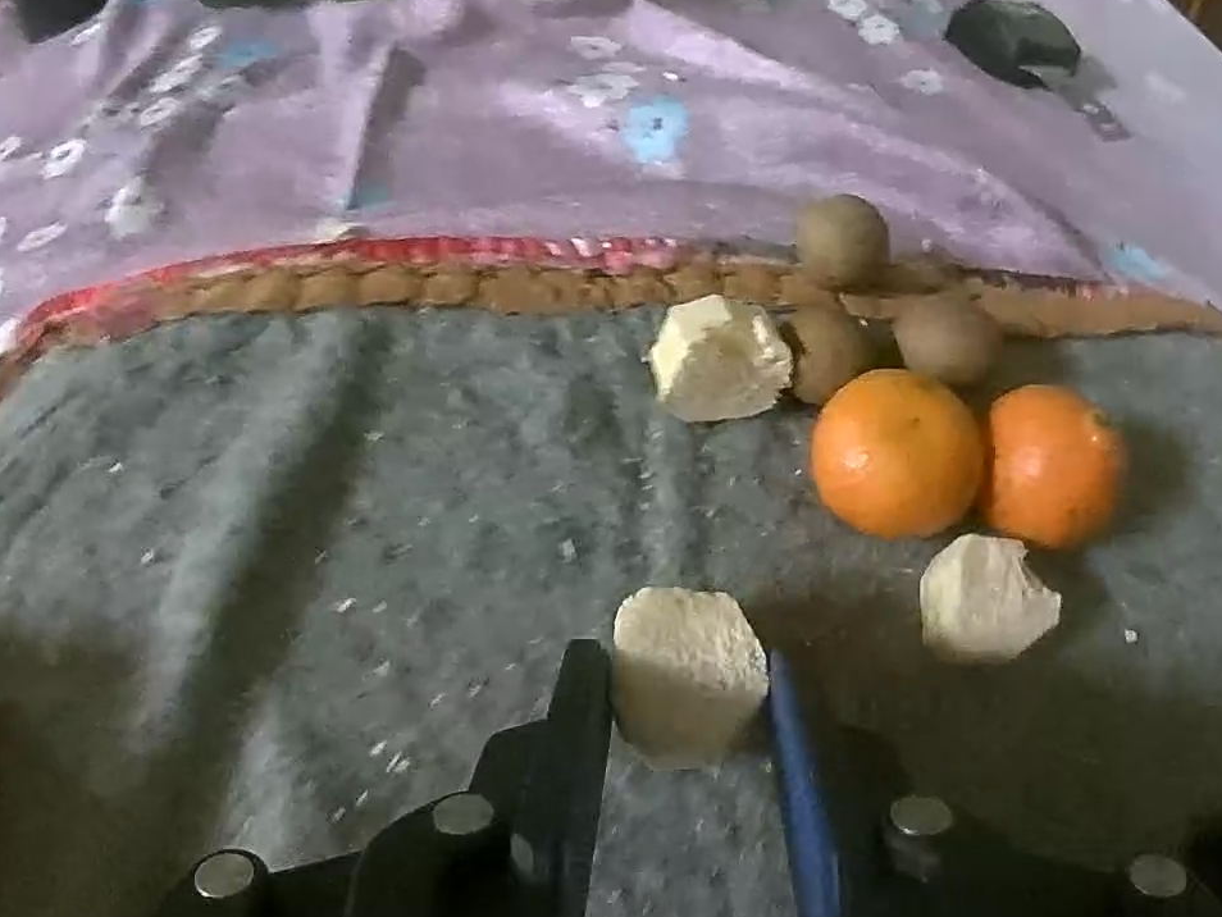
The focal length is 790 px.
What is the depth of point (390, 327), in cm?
16.9
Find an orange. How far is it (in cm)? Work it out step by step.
Position in the image: (897, 451)
Opposite edges: (897, 369), (897, 537)
Span in pixels = 537 - 369 = 168 px
True span ≈ 3.2 cm
Distance = focal length · true span / span in pixels = 790 · 3.2 / 168 = 15.0 cm
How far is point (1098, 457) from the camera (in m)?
0.140
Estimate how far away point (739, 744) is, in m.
0.122
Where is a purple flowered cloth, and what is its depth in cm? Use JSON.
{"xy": [747, 53], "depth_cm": 24.1}
